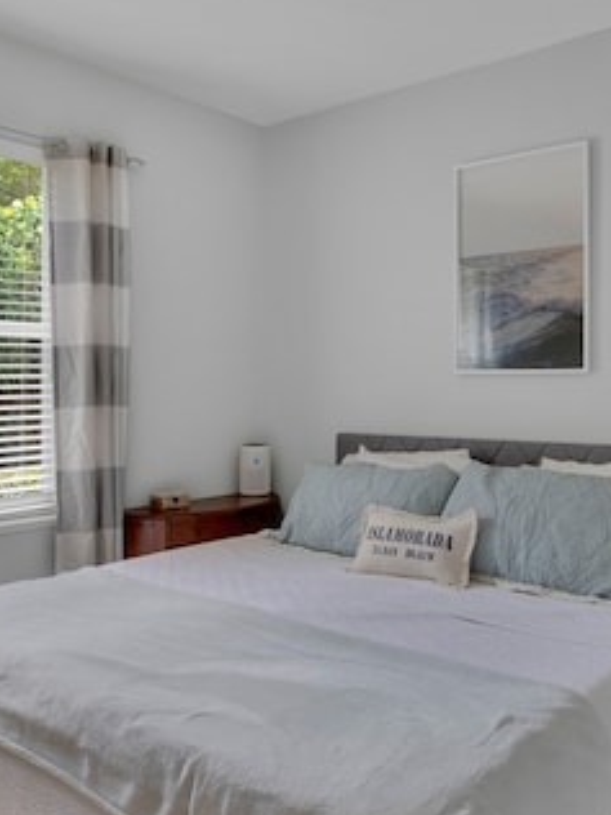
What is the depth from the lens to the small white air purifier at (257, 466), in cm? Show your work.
Edge pixels: (255, 442), (255, 496)
Physical size parallel to the image plane ≈ 26.5 cm
Apparent size = 496 − 442 = 54 px
Focal length ≈ 790 px
Depth = focal length × physical size ÷ apparent size = 790 × 26.5 ÷ 54 = 387.7 cm
